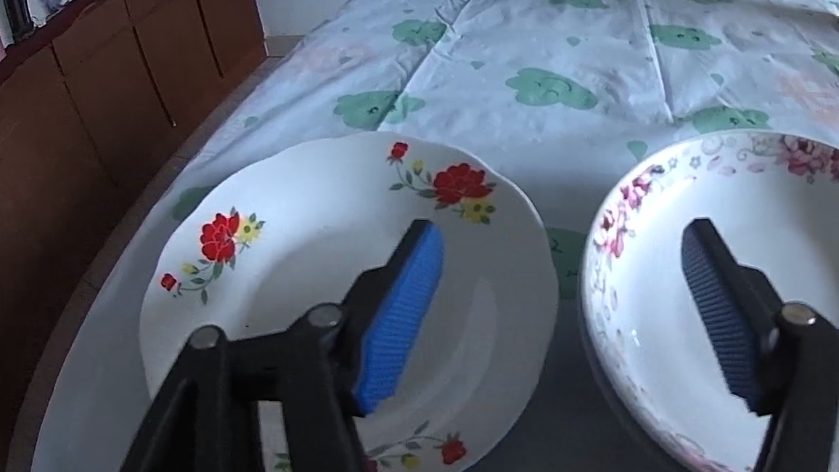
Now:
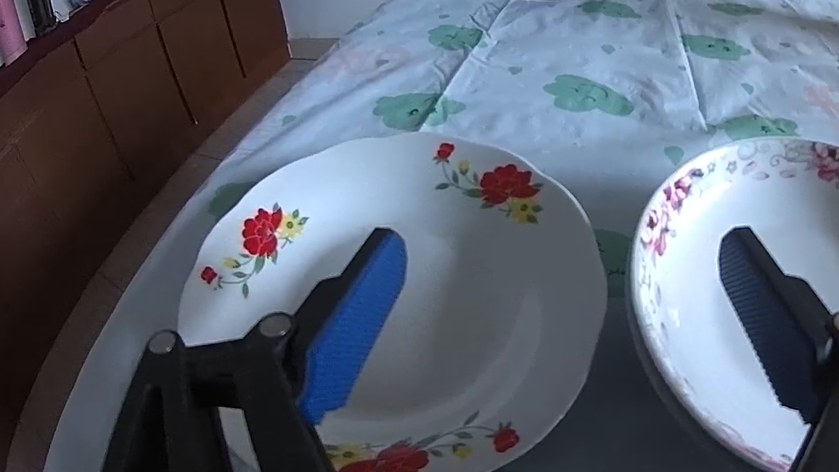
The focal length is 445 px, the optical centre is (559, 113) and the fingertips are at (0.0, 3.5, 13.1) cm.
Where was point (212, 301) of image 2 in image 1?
[171, 308]
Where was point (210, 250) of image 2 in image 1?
[170, 256]
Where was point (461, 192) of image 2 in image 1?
[415, 193]
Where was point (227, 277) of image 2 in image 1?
[186, 284]
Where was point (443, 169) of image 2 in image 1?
[396, 169]
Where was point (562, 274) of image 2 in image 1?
[513, 277]
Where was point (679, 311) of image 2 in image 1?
[637, 317]
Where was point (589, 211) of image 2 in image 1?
[545, 211]
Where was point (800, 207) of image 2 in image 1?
[769, 203]
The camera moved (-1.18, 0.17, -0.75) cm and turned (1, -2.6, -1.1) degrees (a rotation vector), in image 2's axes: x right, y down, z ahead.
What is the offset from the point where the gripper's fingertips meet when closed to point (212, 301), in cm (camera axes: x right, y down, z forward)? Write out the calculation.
In image 1: (171, 308)
Lens distortion: too large to triangulate
Estimated depth ≈ 13.0 cm
Right of the camera ≈ -14.5 cm
Down from the camera ≈ 7.8 cm
Offset = (right, down, depth) - fingertips = (-14.5, 7.8, 13.0) - (0.0, 3.5, 13.1) = (-14.5, 4.3, -0.1) cm
Is that point where the fingertips would close? no
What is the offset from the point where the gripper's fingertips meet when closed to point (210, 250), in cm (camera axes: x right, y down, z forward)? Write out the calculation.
In image 1: (170, 256)
Lens distortion: too large to triangulate
Estimated depth ≈ 14.7 cm
Right of the camera ≈ -15.7 cm
Down from the camera ≈ 6.2 cm
Offset = (right, down, depth) - fingertips = (-15.7, 6.2, 14.7) - (0.0, 3.5, 13.1) = (-15.7, 2.7, 1.6) cm
Is that point where the fingertips would close? no
